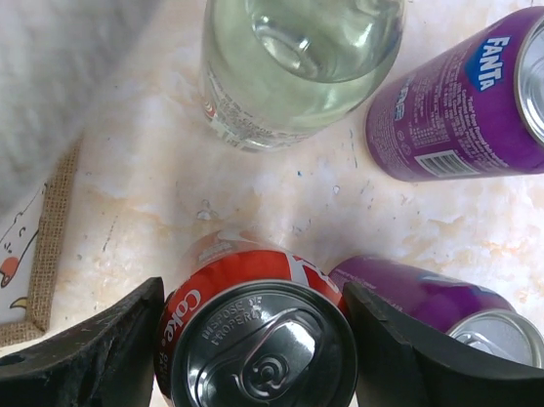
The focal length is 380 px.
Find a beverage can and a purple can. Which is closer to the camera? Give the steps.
Beverage can: at (255, 355), depth ~ 10.5 cm
Purple can: at (491, 107), depth ~ 14.1 cm
Comparison: 10.5 < 14.1
Answer: beverage can
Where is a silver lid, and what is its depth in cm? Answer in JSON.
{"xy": [500, 332], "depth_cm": 14.3}
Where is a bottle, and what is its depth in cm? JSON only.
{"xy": [290, 65], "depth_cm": 10.7}
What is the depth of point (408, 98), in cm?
18.9
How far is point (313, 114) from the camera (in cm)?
12.4
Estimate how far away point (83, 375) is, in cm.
7.9
